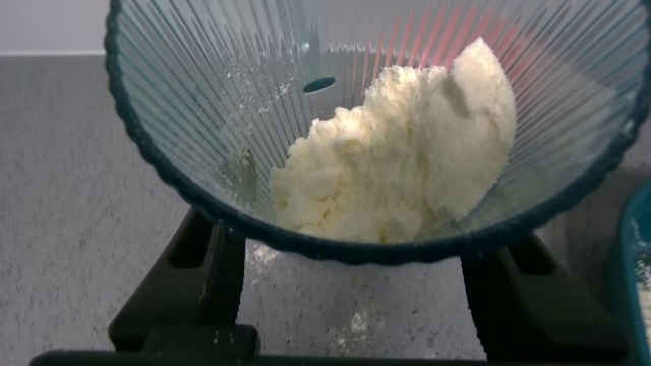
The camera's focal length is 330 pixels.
Q1. Judging from the image, how far is the surface at <650, 219> from the surface at <70, 105>, in m? Round it.
A1. 0.63 m

Q2. Length of the straight line joining the surface at <320, 293> and the surface at <57, 290>, in m? Round it.
A2. 0.26 m

Q3. How far away does the surface at <70, 105> sit from the point where this was shot, in m? Round it.
A3. 0.44 m

Q4. Could you tell me how far apart the surface at <420, 311> and the surface at <649, 241> really are, in m? Round it.
A4. 0.18 m

Q5. Depth reading at the surface at <57, 290>, in m? Round it.
A5. 0.32 m

Q6. From the camera, how far is the surface at <649, 241>, in m? Round it.
A6. 0.25 m

Q7. What is the distance between the camera and the surface at <320, 293>, in m? Round it.
A7. 0.28 m

Q8. Is the surface at <420, 311> more distant from the camera than 0.5 m? Reply YES or NO.
A8. NO

